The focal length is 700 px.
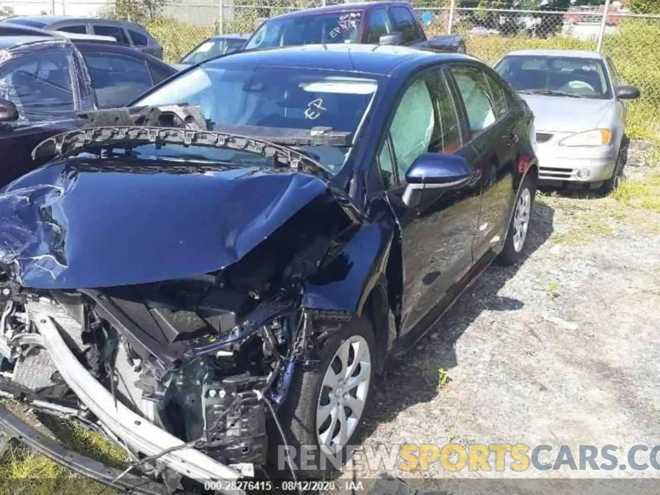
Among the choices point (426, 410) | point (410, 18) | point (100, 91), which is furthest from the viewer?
point (410, 18)

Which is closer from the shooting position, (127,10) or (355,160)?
(355,160)

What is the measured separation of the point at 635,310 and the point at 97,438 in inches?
152

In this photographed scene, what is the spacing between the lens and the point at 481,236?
4.75 m

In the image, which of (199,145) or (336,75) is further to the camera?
(336,75)

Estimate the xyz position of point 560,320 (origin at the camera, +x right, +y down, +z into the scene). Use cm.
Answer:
(159, 51, 494)

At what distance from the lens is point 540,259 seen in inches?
241

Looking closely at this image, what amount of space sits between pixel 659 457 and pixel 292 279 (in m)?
2.09

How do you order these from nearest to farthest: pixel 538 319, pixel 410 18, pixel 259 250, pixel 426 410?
pixel 259 250 → pixel 426 410 → pixel 538 319 → pixel 410 18

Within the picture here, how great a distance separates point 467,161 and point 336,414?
6.44 feet

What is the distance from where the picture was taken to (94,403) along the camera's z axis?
2.48m

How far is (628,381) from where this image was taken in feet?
13.7

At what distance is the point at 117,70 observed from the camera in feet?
20.7

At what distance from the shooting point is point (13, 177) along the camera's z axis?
511 centimetres

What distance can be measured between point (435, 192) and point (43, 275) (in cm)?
210

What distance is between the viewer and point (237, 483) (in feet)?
8.07

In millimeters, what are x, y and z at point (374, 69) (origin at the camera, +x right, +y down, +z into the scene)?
(245, -981, 3861)

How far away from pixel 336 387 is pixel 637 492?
147cm

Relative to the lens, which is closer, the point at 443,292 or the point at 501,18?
the point at 443,292

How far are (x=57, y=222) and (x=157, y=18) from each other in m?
20.2

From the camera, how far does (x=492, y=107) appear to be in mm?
5124

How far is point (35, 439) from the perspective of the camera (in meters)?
2.65

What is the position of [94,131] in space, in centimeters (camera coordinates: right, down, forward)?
(-114, -56, 332)
